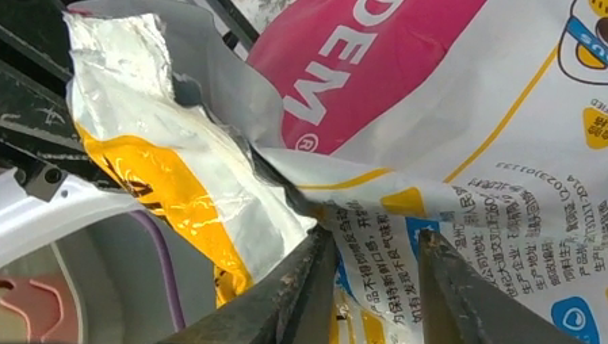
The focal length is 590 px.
I'm trying to figure out how much farther back the spot at pixel (107,58) is than the spot at pixel (210,340). Any idea? It's 51 mm farther away.
From where this photo was taken, how far away is the spot at pixel (84,291)? 663 mm, roughly.
distance from camera to the spot at pixel (467,26)? It's about 178 mm away.
Quick one: the spot at pixel (148,318) or the spot at pixel (256,129), which is farther out from the camera? I think the spot at pixel (148,318).
Depth estimate for the spot at pixel (136,136), please. Around 139 mm.
